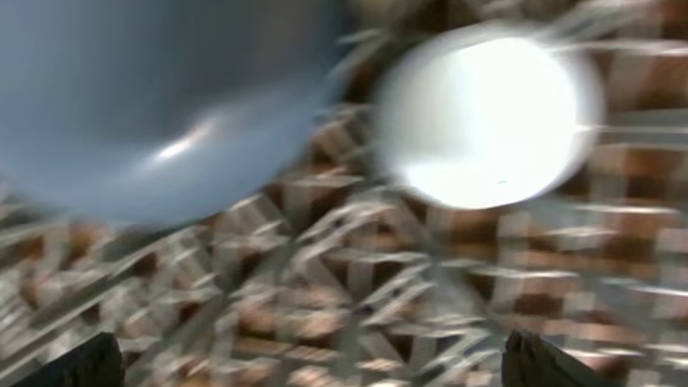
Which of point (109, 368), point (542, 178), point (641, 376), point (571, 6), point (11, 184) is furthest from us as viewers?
point (641, 376)

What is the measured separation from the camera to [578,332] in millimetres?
252

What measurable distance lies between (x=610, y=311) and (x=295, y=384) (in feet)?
0.587

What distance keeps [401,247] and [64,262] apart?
8.18 inches

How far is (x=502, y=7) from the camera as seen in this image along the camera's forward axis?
226 mm

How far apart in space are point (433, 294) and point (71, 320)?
0.224 m

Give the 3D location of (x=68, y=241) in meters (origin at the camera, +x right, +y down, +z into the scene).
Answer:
(-0.172, 0.030, 0.266)

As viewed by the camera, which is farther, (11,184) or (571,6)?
(571,6)

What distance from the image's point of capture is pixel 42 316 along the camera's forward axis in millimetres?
271

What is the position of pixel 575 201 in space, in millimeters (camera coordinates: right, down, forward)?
(118, 4, 242)

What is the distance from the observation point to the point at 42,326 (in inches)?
10.68

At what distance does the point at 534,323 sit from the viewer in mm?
254

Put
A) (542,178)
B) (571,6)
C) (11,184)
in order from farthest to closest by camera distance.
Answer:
(571,6), (11,184), (542,178)

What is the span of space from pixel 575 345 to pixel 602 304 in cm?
2.7

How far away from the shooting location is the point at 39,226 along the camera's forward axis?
0.265m

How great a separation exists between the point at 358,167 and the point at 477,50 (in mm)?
113

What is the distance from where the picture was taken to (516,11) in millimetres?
226

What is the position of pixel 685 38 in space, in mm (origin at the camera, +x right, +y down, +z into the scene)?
(158, -72, 226)

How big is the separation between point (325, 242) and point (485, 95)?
135 mm

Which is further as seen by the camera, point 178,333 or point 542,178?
point 178,333

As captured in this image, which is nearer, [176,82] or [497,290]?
[176,82]

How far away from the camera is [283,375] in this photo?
0.880 ft

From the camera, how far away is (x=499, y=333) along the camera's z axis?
0.833 feet
